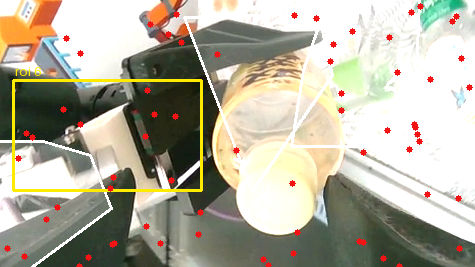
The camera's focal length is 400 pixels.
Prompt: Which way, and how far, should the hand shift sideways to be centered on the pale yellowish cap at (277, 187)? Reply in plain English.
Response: Best guess: 1.8 centimetres to the right.

